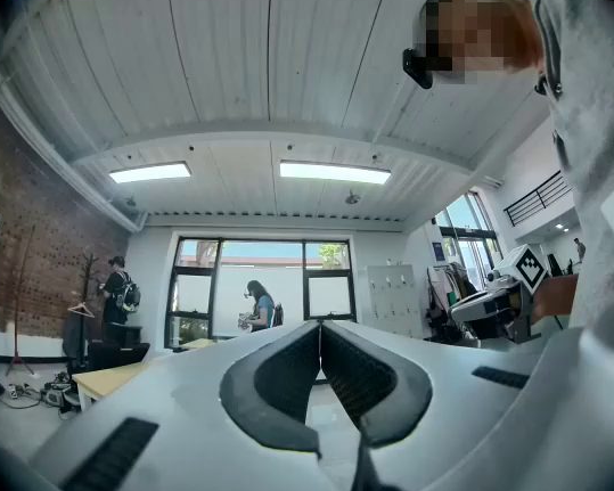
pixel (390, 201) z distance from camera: 2.72 m
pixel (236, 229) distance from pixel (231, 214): 0.30 m
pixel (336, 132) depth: 1.46 m
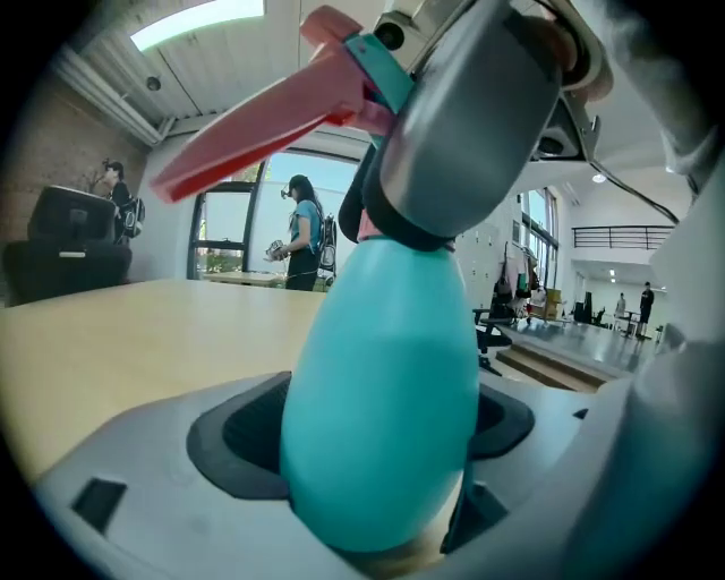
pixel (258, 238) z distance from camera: 2.09 m
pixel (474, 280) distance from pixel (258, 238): 3.02 m
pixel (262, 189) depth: 1.99 m
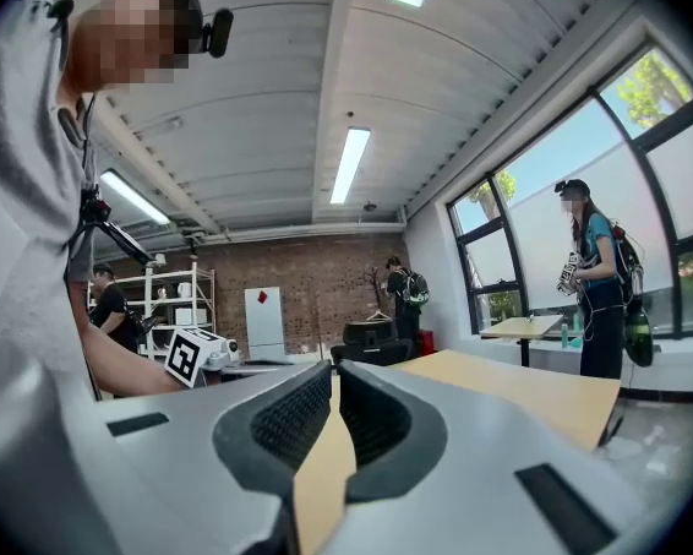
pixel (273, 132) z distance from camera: 1.49 m
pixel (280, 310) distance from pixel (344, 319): 1.24 m
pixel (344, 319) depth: 3.38 m
